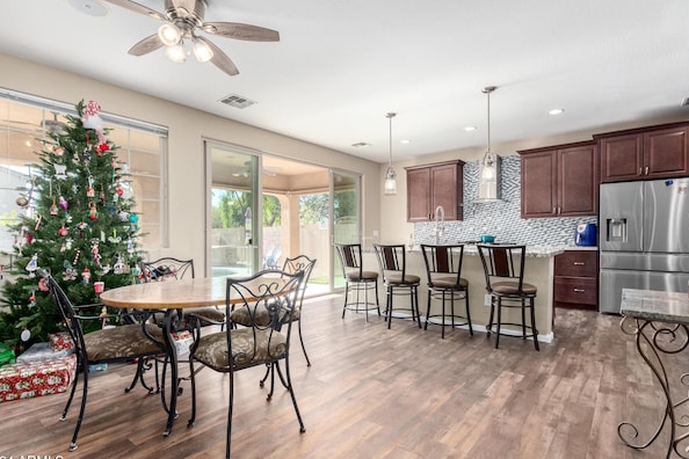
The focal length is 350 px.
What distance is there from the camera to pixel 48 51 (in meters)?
3.14

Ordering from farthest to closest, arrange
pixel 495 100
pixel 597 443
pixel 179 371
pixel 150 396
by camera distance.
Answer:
pixel 495 100 → pixel 179 371 → pixel 150 396 → pixel 597 443

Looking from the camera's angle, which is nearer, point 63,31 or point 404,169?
point 63,31

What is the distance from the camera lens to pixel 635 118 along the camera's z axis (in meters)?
4.88

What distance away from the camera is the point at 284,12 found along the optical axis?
2.59 metres

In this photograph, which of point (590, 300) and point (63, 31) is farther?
point (590, 300)

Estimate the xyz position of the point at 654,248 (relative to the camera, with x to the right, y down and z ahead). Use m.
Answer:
(3.97, 0.25, 4.44)

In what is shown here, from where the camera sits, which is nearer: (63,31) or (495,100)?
(63,31)

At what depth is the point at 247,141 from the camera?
518cm

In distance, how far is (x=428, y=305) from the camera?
399cm

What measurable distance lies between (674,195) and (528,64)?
2.84 metres

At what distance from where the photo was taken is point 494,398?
2.32 m

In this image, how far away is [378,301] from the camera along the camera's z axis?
15.9 feet

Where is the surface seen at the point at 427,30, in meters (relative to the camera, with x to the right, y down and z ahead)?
(0.65, -1.55, 2.78)

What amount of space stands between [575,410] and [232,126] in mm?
4837

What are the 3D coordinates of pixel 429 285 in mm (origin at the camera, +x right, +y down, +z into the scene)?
(950, 627, 3911)

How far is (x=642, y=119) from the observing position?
194 inches

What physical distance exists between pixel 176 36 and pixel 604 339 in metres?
4.60

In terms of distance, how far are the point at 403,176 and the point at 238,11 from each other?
5.24 m

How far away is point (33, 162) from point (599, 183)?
22.1ft

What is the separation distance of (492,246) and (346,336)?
177 centimetres

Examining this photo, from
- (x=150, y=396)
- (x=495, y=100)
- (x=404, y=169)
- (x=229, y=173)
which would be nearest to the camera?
(x=150, y=396)

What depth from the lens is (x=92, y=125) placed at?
315 cm
